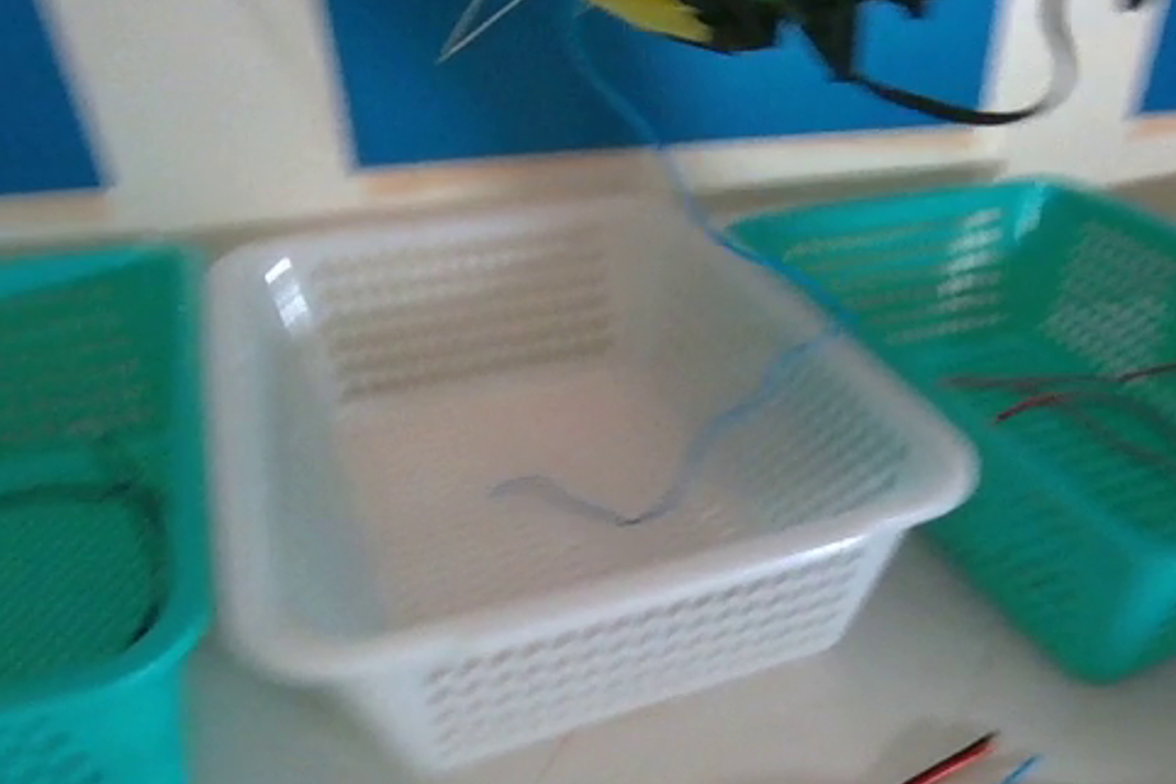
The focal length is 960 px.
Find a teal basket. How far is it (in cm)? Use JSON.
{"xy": [76, 549], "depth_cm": 46.3}
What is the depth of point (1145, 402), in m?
0.586
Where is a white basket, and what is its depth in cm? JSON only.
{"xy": [400, 371], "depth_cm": 56.6}
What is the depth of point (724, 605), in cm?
34.1
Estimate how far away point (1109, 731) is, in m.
0.393
